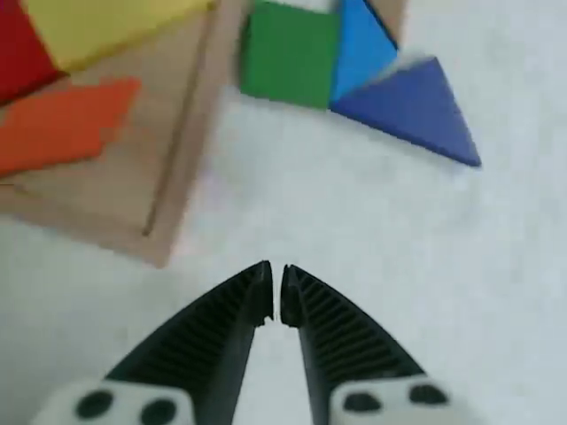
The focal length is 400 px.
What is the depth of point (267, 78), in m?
0.172
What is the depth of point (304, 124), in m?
0.180
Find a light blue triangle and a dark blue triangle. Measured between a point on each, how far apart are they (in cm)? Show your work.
Light blue triangle: pixel (363, 49), depth ≈ 17.3 cm
Dark blue triangle: pixel (411, 106), depth ≈ 17.3 cm
Difference in the image plane ≈ 3.2 cm
Depth difference = 17.3 - 17.3 = 0.0 cm
Distance = √(difference in the image plane² + depth difference²) = √(3.2² + 0.0²) = 3.2 cm
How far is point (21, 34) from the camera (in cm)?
16.1
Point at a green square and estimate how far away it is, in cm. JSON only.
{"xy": [289, 52], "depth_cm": 17.1}
